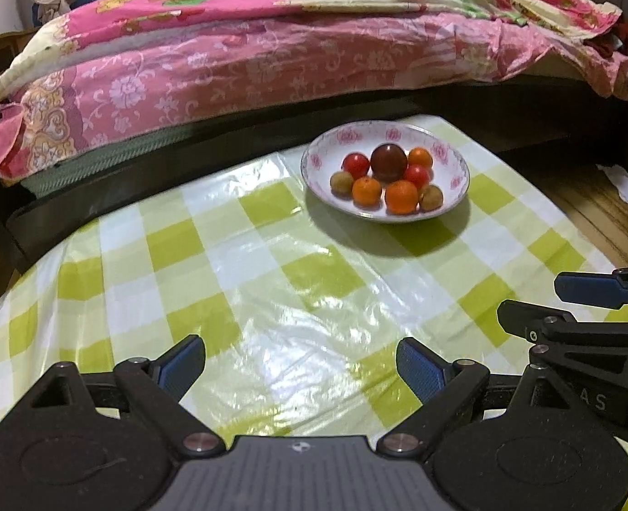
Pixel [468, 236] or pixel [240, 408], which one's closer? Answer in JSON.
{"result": "pixel [240, 408]"}
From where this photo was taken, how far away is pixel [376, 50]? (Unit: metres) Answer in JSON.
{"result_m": 0.394}
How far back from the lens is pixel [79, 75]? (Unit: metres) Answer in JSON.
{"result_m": 0.287}
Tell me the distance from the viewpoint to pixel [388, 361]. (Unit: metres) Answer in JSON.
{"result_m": 0.241}
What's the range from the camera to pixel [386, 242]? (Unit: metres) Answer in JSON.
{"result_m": 0.321}
